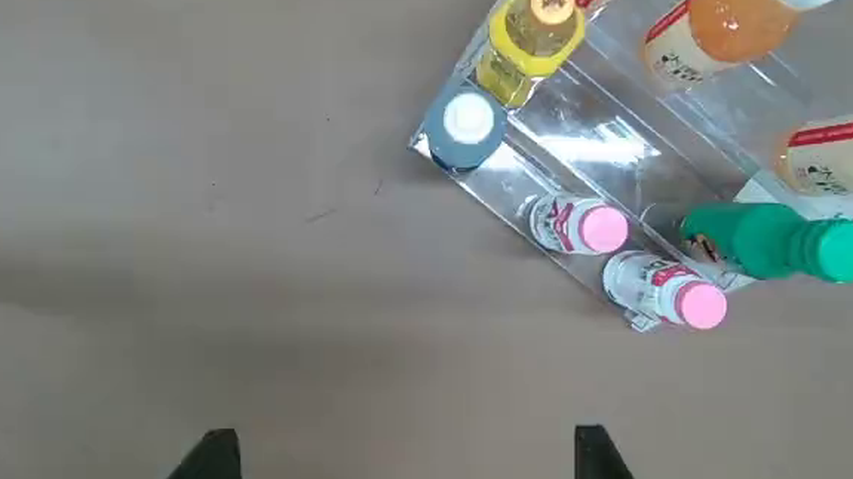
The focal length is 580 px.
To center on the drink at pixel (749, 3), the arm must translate right.
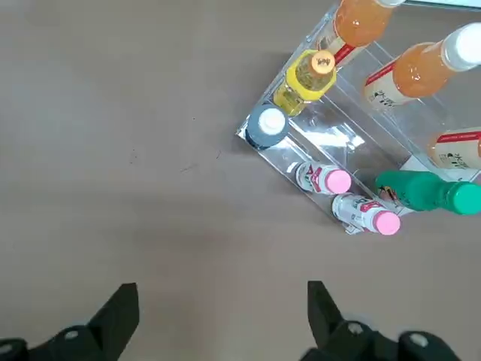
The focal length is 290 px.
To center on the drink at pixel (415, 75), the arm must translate right.
